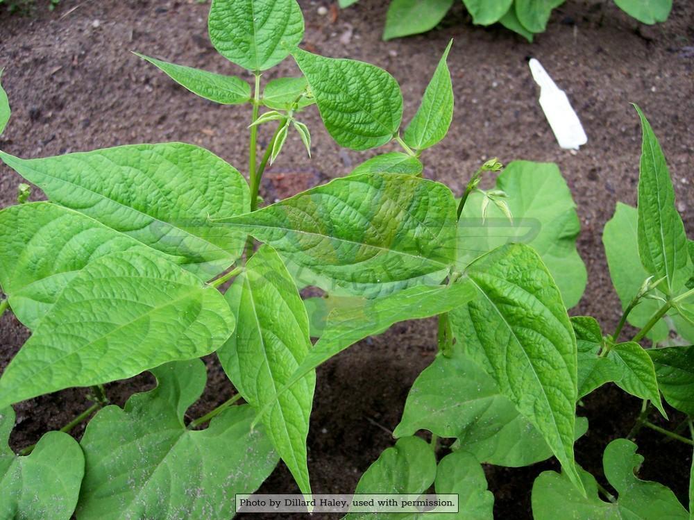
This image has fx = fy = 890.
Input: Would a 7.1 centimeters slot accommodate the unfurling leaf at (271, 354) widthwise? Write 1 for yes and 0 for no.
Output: 1
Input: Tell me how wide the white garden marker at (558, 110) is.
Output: 1.6 centimeters
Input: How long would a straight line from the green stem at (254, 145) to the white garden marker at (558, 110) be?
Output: They're about 17.2 centimeters apart.
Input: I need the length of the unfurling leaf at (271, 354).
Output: It measures roughly 10.2 centimeters.
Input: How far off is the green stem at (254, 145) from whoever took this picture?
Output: Its depth is about 43.0 centimeters.
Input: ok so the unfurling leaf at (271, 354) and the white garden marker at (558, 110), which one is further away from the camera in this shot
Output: The white garden marker, it's more distant.
